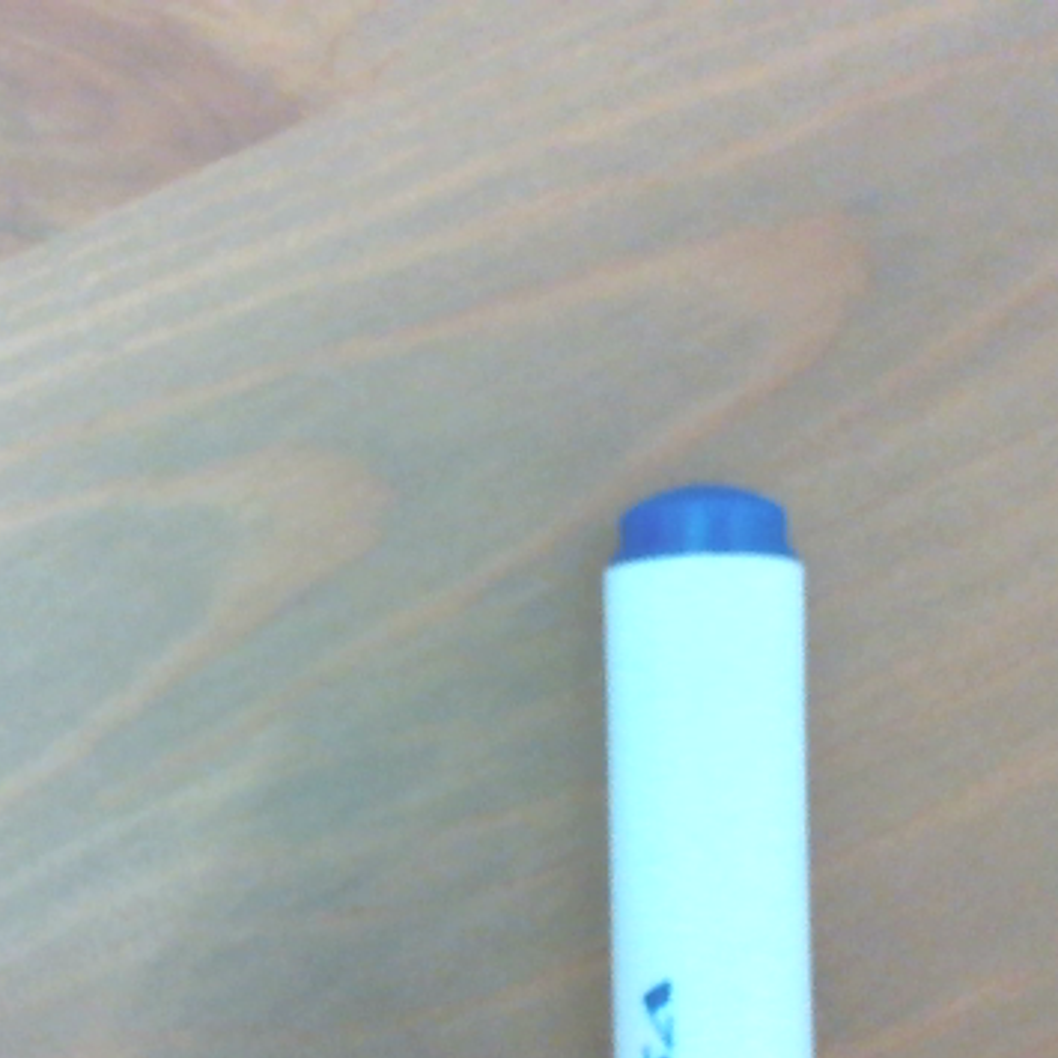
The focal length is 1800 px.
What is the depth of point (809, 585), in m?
0.150
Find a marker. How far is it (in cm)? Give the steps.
Position in the image: (710, 984)
Endpoints: (613, 959), (813, 955)
Size in pixels = √((813 − 613)² + (959 − 955)²) = 200 px
Real size ≈ 1.4 cm
Distance from the camera = focal length × real size / size in pixels = 1800 × 1.4 / 200 = 12.6 cm
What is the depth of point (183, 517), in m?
0.150
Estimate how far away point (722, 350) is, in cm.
15.2
